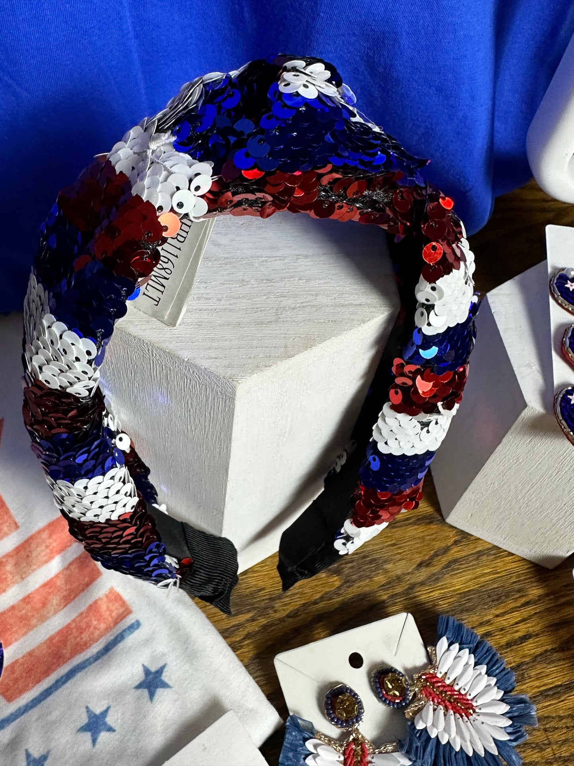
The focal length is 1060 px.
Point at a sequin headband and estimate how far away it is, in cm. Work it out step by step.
Location: (119, 247)
Opposite edges: (131, 573), (333, 67)
Size in pixels = sqrt((333 - 131)**2 + (573 - 67)**2) = 545 px
Real size ~ 16.1 cm
Depth = focal length * real size / size in pixels = 1060 * 16.1 / 545 = 31.3 cm
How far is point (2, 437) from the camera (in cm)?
43.9
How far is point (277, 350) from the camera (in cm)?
32.9
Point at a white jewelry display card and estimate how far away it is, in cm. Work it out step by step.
Location: (338, 669)
Opposite edges: (285, 698), (426, 649)
Size in pixels = sqrt((426 - 285)**2 + (698 - 649)**2) = 149 px
Real size ~ 5.7 cm
Depth = focal length * real size / size in pixels = 1060 * 5.7 / 149 = 40.6 cm
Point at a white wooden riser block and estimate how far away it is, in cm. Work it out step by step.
Location: (255, 372)
Opposite edges: (181, 519), (334, 222)
Size in pixels = sqrt((334 - 181)**2 + (519 - 222)**2) = 334 px
Real size ~ 11.1 cm
Depth = focal length * real size / size in pixels = 1060 * 11.1 / 334 = 35.2 cm
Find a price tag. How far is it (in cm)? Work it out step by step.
Location: (174, 272)
Opposite edges: (154, 318), (200, 220)
Size in pixels = sqrt((200 - 154)**2 + (318 - 220)**2) = 108 px
Real size ~ 3.4 cm
Depth = focal length * real size / size in pixels = 1060 * 3.4 / 108 = 33.4 cm
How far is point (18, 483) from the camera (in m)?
0.431
